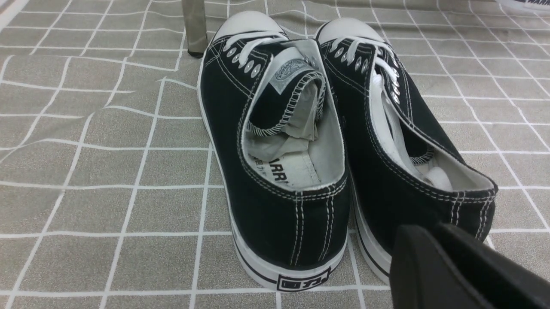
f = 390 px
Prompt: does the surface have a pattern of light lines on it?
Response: Yes, it has a grid of white lines.

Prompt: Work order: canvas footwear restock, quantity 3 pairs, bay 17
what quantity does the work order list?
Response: The work order lists 3 pairs.

Prompt: Say the depth of the shoes seen at (283, 223).
Response: From where the picture was taken, the shoes seen at (283, 223) are about 186 mm away.

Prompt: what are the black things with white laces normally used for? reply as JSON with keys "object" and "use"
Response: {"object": "sneakers", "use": "worn on the feet for walking"}

Prompt: What is the distance between the shelf leg seen at (194, 25) and the surface at (528, 188), measured point to point?
Response: The shelf leg seen at (194, 25) and the surface at (528, 188) are 323 mm apart.

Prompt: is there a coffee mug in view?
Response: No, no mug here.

